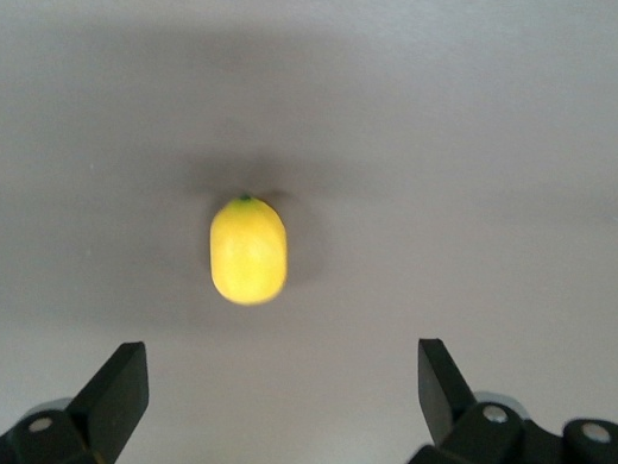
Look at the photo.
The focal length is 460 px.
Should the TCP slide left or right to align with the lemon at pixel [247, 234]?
left

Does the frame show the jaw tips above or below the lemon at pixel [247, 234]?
below

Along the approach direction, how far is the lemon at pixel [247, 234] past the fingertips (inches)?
7.2 inches

